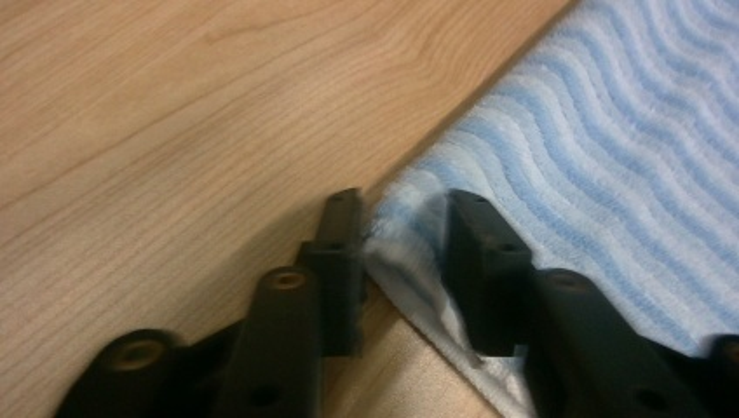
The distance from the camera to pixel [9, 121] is 10.4cm.
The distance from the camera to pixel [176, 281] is 10.2cm.
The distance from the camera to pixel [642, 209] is 13.6cm.
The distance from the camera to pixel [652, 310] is 11.6cm.
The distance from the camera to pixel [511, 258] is 7.3cm.
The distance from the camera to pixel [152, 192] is 10.6cm.
